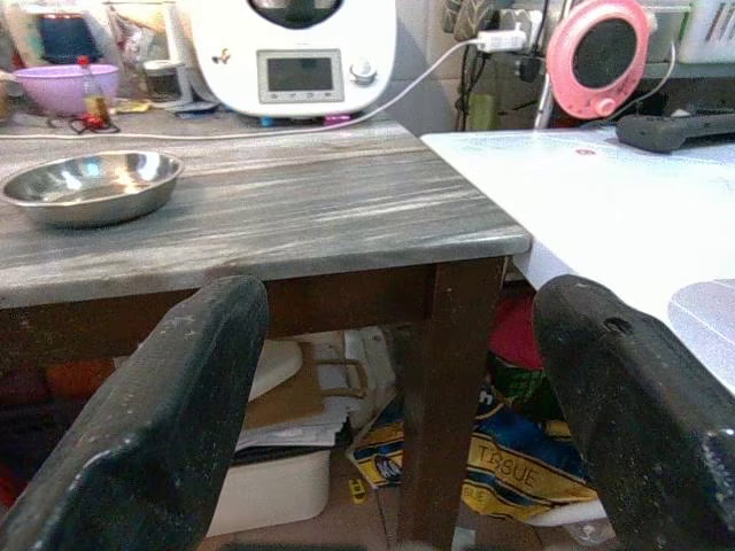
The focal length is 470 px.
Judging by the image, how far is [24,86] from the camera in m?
0.692

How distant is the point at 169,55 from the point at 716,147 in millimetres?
871

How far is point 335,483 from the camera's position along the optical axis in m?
0.973

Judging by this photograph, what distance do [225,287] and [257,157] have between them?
0.490 m

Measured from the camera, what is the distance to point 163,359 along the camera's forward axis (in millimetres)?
65

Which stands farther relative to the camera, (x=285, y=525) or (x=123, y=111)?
(x=285, y=525)

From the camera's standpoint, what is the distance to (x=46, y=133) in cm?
64.8

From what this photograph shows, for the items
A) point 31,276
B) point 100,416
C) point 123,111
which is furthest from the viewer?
point 123,111

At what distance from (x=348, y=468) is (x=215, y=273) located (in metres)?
0.785

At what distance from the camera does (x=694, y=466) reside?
0.055 m

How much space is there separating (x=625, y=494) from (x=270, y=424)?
2.568ft

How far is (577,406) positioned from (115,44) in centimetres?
98.9

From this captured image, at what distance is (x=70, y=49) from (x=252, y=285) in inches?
36.99

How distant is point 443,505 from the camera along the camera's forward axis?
590mm

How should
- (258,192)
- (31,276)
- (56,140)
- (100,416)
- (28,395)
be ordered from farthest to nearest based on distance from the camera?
(28,395)
(56,140)
(258,192)
(31,276)
(100,416)

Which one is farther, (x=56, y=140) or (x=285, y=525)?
(x=285, y=525)

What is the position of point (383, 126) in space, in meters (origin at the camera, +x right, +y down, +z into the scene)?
(0.022, -0.217, 0.672)

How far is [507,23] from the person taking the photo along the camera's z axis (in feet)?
2.530

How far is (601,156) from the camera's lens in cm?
56.9

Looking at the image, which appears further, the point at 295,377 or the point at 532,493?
the point at 295,377

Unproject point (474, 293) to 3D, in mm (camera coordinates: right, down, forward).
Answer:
(91, 14, 395)

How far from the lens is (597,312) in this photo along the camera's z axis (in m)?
0.080

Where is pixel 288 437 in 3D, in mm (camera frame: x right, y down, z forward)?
(-135, 278, 800)
